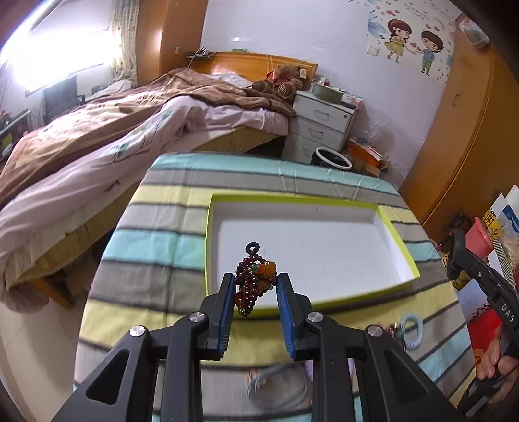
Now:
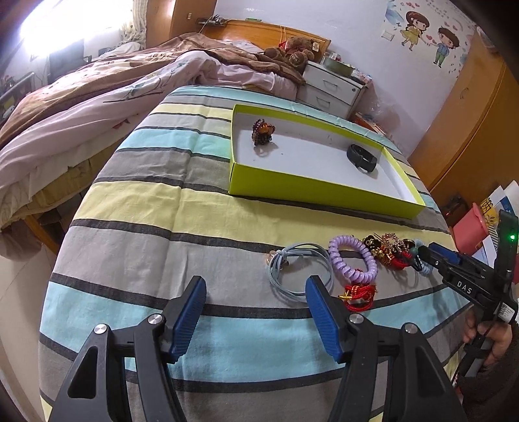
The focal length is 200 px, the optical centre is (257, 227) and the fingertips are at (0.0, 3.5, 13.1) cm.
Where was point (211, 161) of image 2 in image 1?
[191, 277]
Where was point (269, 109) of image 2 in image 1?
[248, 195]
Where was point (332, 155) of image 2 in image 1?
[320, 232]
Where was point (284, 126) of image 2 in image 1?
[267, 210]
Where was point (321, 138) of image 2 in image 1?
[309, 212]
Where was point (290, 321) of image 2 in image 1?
[267, 421]
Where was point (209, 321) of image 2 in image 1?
out of view
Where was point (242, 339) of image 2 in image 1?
out of view
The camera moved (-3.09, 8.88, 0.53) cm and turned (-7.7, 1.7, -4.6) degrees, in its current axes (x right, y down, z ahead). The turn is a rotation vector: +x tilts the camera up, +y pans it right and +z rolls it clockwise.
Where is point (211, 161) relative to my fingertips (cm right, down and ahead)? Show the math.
Match in image 1: (191, 277)
Lens distortion: too large to triangulate
Depth by eye ≈ 19.7 cm
Right of the camera ≈ -4.8 cm
Down from the camera ≈ -6.9 cm
From the fingertips = (right, down, depth) - fingertips = (-4.8, -6.9, 19.7) - (0.0, 3.5, 13.1) = (-4.8, -10.4, 6.6) cm
Between the fingers? no
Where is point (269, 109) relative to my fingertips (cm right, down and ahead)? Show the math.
Match in image 1: (248, 195)
Lens distortion: too large to triangulate
Depth by eye ≈ 24.9 cm
Right of the camera ≈ 1.7 cm
Down from the camera ≈ -16.7 cm
From the fingertips = (right, down, depth) - fingertips = (1.7, -16.7, 24.9) - (0.0, 3.5, 13.1) = (1.7, -20.2, 11.8) cm
Between the fingers? no
